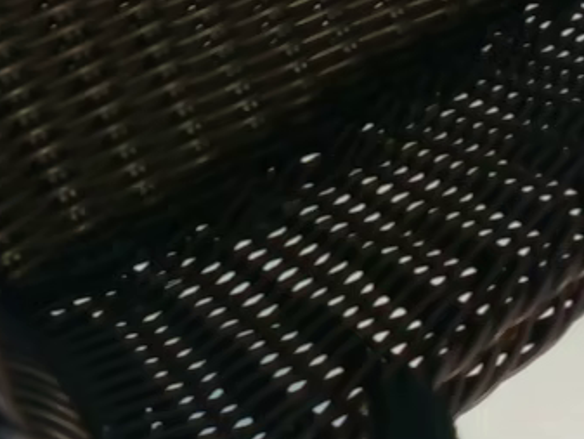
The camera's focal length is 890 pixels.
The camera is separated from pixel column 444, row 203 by 30.2 centimeters.
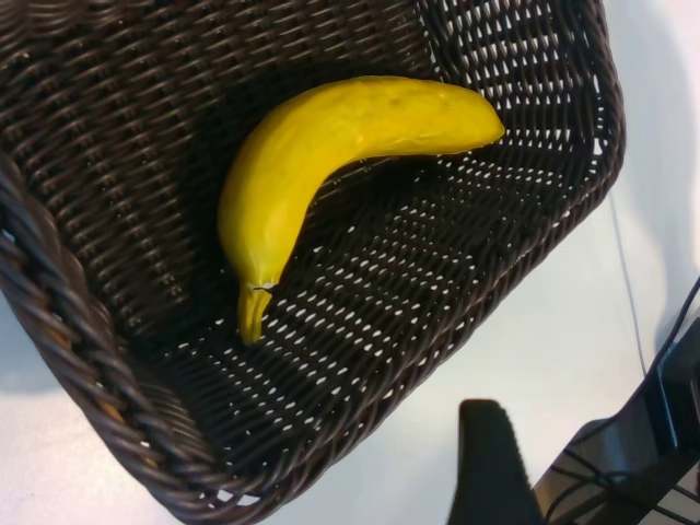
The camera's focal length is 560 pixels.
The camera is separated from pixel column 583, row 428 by 64.0 centimeters.
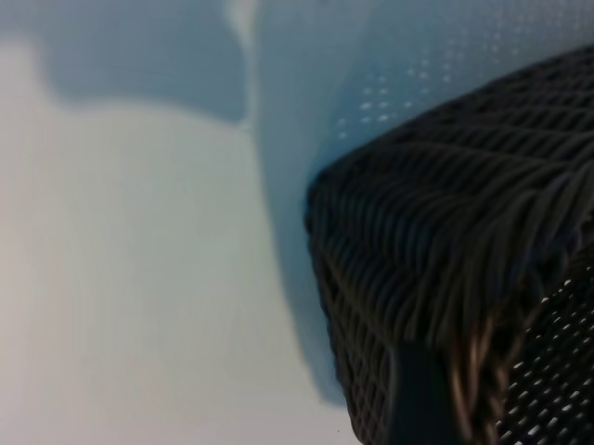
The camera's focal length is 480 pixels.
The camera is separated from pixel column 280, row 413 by 28.3 centimeters.
